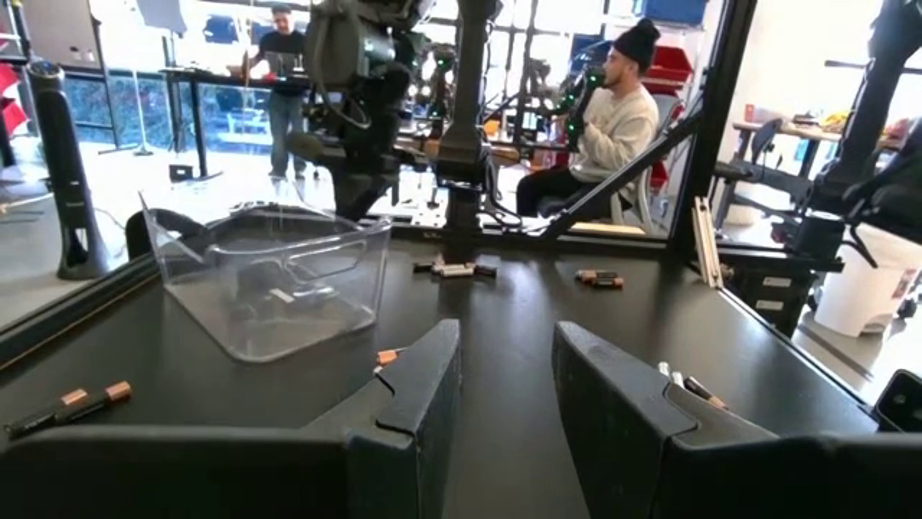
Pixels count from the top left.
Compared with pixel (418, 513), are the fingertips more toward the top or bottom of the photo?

The fingertips are nearer the top of the photo than pixel (418, 513).

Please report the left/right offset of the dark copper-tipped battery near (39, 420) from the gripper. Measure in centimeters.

For the dark copper-tipped battery near (39, 420): 31 centimeters to the left.

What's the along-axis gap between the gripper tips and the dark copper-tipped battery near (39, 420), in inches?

7 inches more.

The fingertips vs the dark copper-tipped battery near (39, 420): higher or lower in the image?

In the image, the fingertips appear higher than the dark copper-tipped battery near (39, 420).

